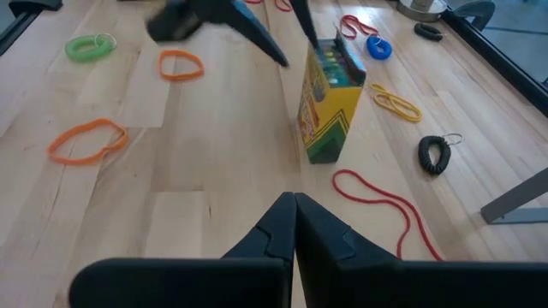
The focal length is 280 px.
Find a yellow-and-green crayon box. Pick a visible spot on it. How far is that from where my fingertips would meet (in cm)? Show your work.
Where the fingertips would meet: at (298, 202), depth ≈ 10.9 cm
Yellow-and-green crayon box: at (334, 81), depth ≈ 21.0 cm
Ahead = object depth − fingertip depth = 21.0 − 10.9 = 10.1 cm
Right of the fingertips ≈ 3.7 cm
Down from the fingertips ≈ -7.5 cm
Straight-line distance = √(ahead² + right² + down²) = √(10.1² + 3.7² + (-7.5)²) = 13.1 cm
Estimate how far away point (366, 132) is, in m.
0.324
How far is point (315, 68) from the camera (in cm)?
23.2
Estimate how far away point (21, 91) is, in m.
0.291
